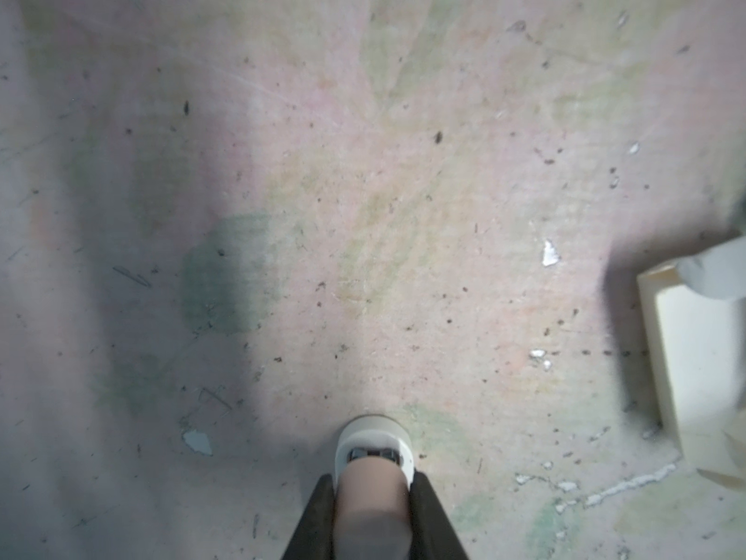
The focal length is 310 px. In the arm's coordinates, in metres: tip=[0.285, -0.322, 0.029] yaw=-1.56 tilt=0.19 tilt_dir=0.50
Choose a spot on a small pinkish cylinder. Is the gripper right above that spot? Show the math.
Small pinkish cylinder: at (371, 489)
Spot straight below the gripper: (367, 488)
Offset right in the picture ≈ 0.002 m
Offset up in the picture ≈ 0.008 m
Picture right, in the arm's axes = (cos(yaw), sin(yaw)) = (cos(-1.56), sin(-1.56)) = (0.011, -1.000)
Picture up, in the arm's axes = (-sin(yaw), cos(yaw)) = (1.000, 0.011)
Move = offset right * picture right + offset up * picture up = 0.002 * (0.011, -1.000) + 0.008 * (1.000, 0.011) = (0.008, -0.002) m
Goal = tip + move = (0.285, -0.322) + (0.008, -0.002) = (0.293, -0.324) m
Length of the move = sqrt(0.008^2 + (-0.002)^2) = 0.008 m
Lined up (within 0.02 m)? 0.008 < 0.02, so yes
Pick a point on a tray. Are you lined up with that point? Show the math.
Tray: at (704, 358)
Spot straight below the gripper: (367, 488)
Offset right in the picture ≈ 0.102 m
Offset up in the picture ≈ 0.033 m
Picture right, in the arm's axes = (cos(yaw), sin(yaw)) = (cos(-1.56), sin(-1.56)) = (0.011, -1.000)
Picture up, in the arm's axes = (-sin(yaw), cos(yaw)) = (1.000, 0.011)
Move = offset right * picture right + offset up * picture up = 0.102 * (0.011, -1.000) + 0.033 * (1.000, 0.011) = (0.034, -0.102) m
Goal = tip + move = (0.285, -0.322) + (0.034, -0.102) = (0.319, -0.424) m
Length of the move = sqrt(0.034^2 + (-0.102)^2) = 0.108 m
Lined up (within 0.02 m)? 0.108 >= 0.02, so no
